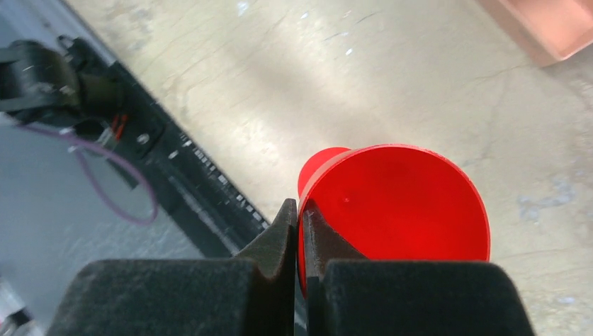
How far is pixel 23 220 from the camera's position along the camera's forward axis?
564 millimetres

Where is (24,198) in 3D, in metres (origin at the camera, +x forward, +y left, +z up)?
(0.556, 0.488, -0.054)

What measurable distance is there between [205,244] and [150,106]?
0.709 ft

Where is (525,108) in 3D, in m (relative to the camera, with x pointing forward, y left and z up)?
(0.320, -0.244, 0.063)

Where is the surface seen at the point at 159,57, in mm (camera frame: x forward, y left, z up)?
(443, 195, 157)

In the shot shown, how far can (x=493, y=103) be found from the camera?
1.076 ft

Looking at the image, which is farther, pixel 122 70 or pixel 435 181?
pixel 122 70

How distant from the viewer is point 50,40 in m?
0.492

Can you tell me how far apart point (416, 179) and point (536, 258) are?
0.967ft

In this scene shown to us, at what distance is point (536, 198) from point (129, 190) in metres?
0.547

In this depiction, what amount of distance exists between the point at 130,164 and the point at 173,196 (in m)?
0.088

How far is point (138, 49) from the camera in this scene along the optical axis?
0.452 metres

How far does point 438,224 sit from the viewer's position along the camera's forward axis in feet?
0.499

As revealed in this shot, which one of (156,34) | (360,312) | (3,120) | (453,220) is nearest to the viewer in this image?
(360,312)

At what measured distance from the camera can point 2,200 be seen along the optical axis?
1.885 feet

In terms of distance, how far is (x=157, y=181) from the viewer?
0.465m

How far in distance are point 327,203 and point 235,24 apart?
33.0 centimetres

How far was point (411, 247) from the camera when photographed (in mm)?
159

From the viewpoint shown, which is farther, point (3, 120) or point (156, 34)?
point (156, 34)

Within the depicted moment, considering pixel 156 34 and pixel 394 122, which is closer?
pixel 394 122

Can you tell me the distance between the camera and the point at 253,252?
8.2 cm

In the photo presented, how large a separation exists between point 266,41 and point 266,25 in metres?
0.020

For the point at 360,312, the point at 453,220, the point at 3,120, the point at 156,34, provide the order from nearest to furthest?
the point at 360,312, the point at 453,220, the point at 3,120, the point at 156,34
